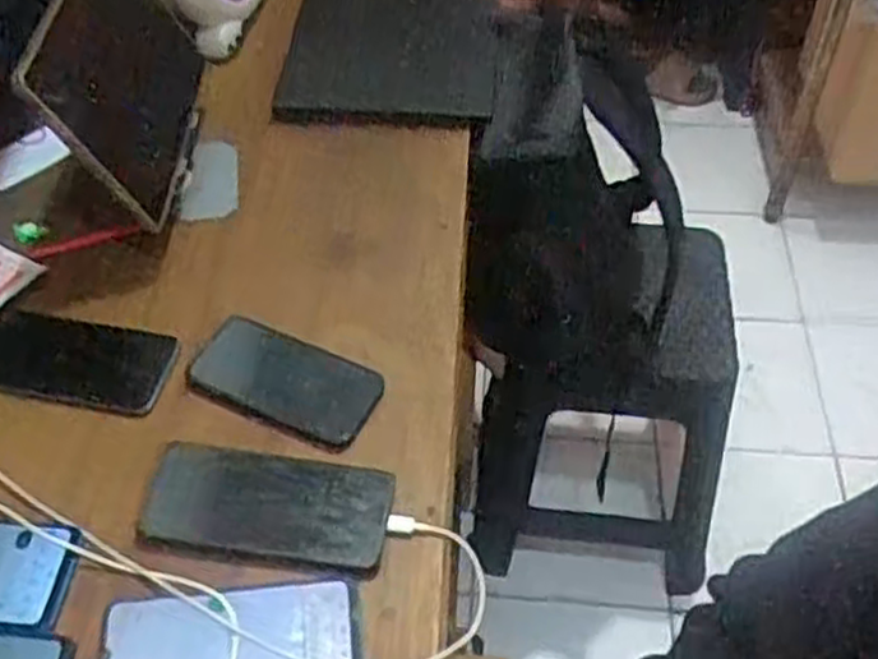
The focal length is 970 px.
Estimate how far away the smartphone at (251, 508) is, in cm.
67.9
